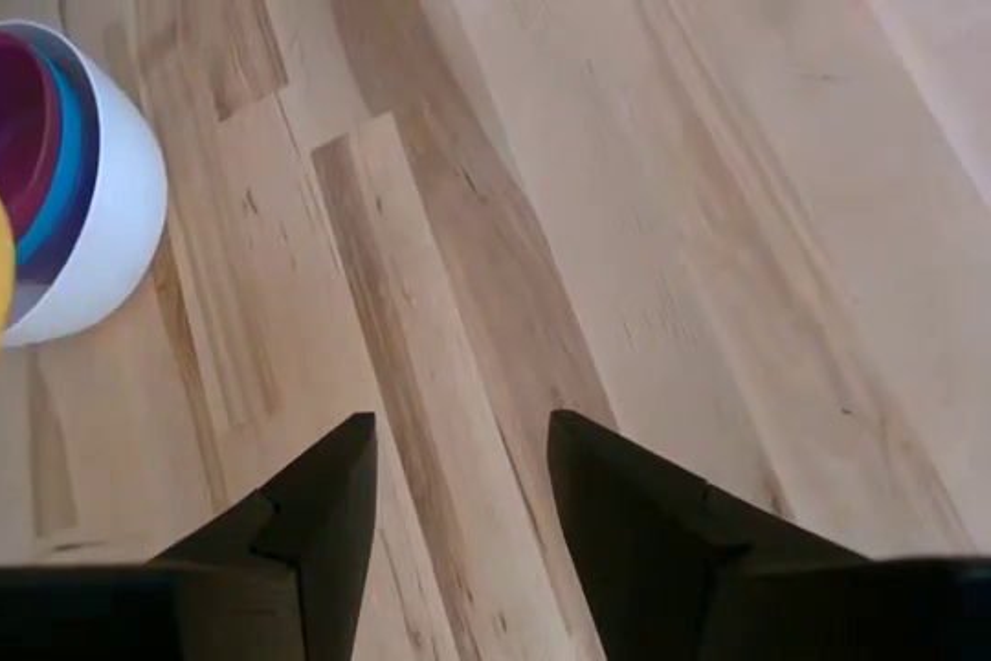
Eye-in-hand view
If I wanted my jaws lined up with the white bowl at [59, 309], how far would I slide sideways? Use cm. Left: 17.9 centimeters.
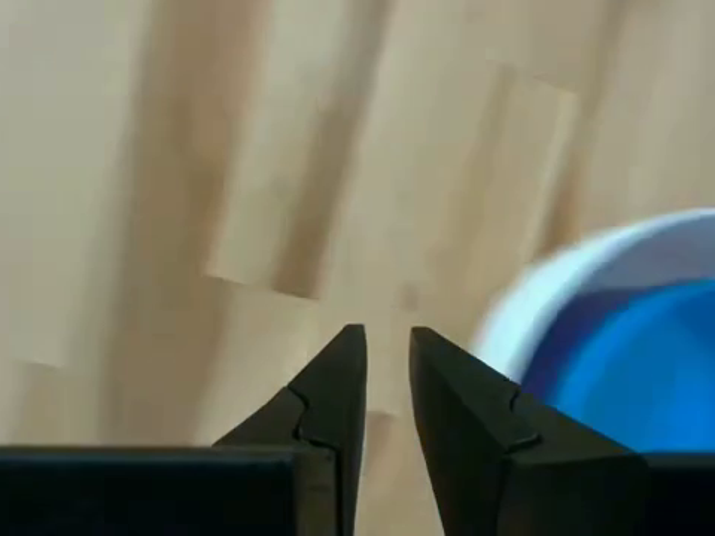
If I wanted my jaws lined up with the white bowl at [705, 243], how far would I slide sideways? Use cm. Right: 11.3 centimeters.
